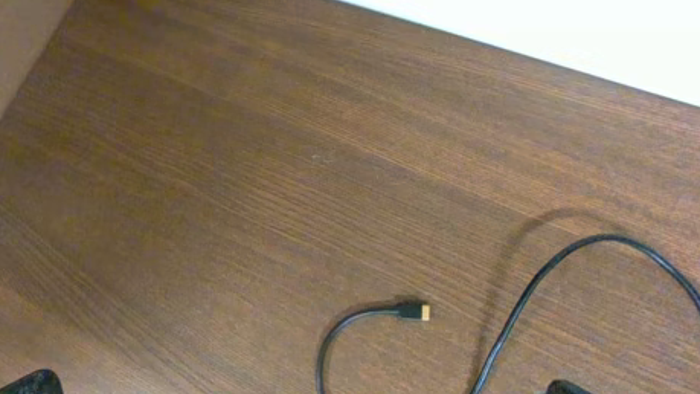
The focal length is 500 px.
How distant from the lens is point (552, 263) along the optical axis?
428 mm

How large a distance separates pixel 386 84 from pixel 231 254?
0.228m

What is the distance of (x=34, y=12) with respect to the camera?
551 millimetres

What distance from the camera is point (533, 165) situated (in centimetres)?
46.4

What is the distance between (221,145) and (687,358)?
0.450 m

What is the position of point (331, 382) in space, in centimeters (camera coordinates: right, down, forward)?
(-1.6, 16.1, 42.1)

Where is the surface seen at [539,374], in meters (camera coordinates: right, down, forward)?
(0.153, 0.145, 0.406)

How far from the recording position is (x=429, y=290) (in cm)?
43.8

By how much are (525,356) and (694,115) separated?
26.2 cm

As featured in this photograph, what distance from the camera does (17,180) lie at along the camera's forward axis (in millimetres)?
526

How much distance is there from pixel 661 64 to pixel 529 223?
17.0 cm

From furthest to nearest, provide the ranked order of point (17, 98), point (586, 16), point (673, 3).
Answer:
point (17, 98), point (586, 16), point (673, 3)

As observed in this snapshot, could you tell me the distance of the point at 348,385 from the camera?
419mm

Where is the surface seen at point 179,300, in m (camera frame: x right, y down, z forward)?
(-0.165, 0.099, 0.460)

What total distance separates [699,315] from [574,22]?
0.259m

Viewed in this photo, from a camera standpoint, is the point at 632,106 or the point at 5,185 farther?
the point at 5,185

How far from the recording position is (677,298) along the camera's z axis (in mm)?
414

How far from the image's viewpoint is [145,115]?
1.748ft

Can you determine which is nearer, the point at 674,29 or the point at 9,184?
the point at 674,29

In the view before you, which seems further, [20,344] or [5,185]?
[5,185]

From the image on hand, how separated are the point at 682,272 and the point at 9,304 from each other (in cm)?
62.9

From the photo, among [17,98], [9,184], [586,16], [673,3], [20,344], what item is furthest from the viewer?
[17,98]

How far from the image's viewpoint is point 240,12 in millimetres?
561
